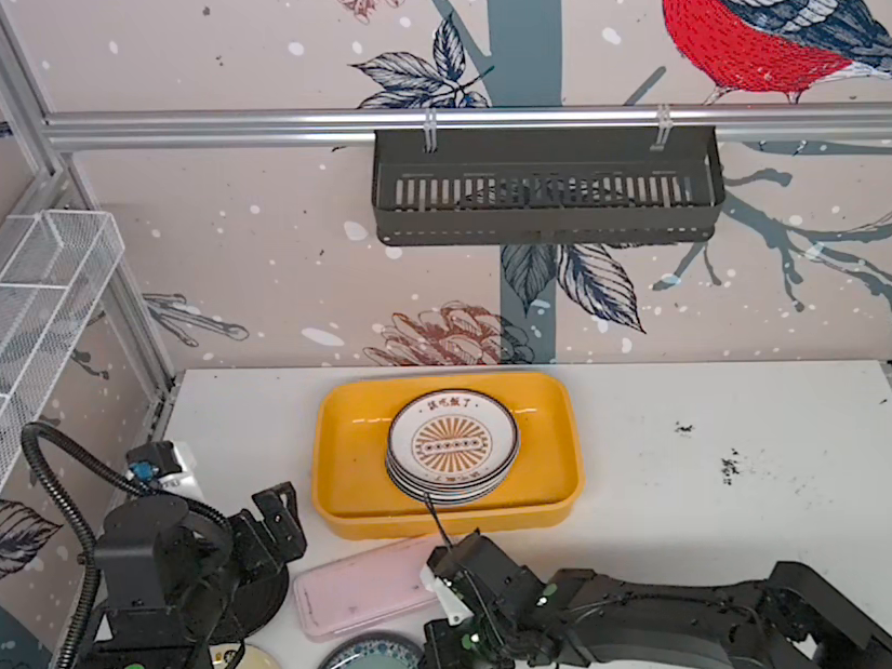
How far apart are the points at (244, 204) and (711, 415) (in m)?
0.725
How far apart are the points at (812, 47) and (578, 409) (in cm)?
54.5
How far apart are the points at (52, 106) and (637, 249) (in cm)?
76.0
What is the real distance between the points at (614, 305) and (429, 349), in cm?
29.6
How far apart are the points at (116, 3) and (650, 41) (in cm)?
59.3
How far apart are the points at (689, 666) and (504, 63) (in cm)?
71.1
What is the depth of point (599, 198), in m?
1.063
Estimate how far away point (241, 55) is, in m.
0.907
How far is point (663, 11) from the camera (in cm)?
88.2
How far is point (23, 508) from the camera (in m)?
0.939
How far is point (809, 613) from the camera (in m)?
0.541
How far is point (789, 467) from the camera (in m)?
1.112
